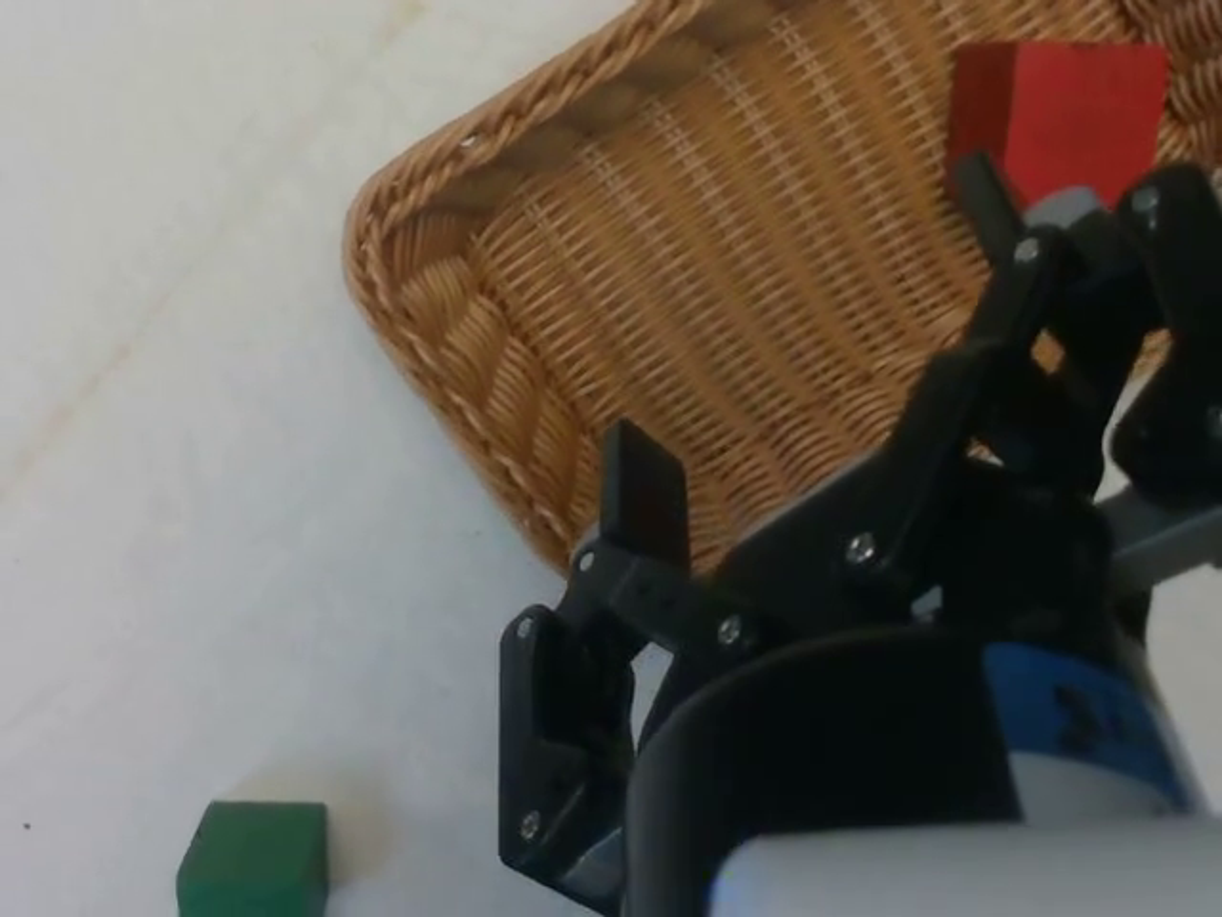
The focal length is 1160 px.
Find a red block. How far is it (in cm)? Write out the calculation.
Position in the image: (1058, 117)
Endpoints: (949, 125), (1159, 125)
Span in the image = 1159 − 949 = 210 px
True span ≈ 6.6 cm
Depth = focal length × true span ÷ span in the image = 1160 × 6.6 ÷ 210 = 36.5 cm
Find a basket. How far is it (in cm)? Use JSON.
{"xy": [438, 304], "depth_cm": 38.8}
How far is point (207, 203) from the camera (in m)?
0.415
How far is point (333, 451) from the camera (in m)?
0.449
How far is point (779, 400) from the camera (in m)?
0.438
